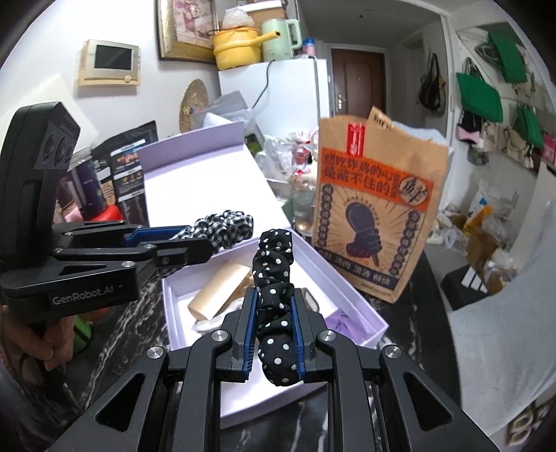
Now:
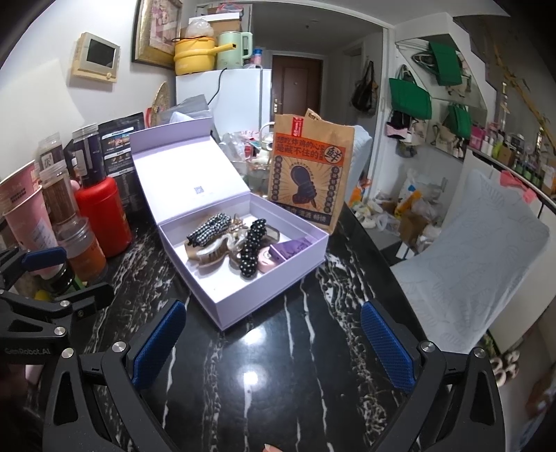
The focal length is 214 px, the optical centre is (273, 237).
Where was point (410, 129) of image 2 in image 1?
[482, 133]
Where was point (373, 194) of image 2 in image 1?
[443, 206]
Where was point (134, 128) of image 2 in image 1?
[146, 140]
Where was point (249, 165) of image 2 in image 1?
[295, 184]
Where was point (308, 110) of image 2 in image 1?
[373, 110]
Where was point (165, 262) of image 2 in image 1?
hidden
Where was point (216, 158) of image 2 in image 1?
[249, 175]
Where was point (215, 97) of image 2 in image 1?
[265, 93]
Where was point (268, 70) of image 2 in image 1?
[323, 61]
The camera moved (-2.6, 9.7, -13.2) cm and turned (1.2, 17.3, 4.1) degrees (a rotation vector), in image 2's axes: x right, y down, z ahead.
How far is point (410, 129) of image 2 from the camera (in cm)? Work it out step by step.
Same point in image 1: (482, 133)
Lens distortion: too large to triangulate
Depth ≈ 147.1 cm
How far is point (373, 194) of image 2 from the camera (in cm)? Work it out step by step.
Same point in image 1: (443, 206)
Lens distortion: too large to triangulate
Depth ≈ 200.4 cm
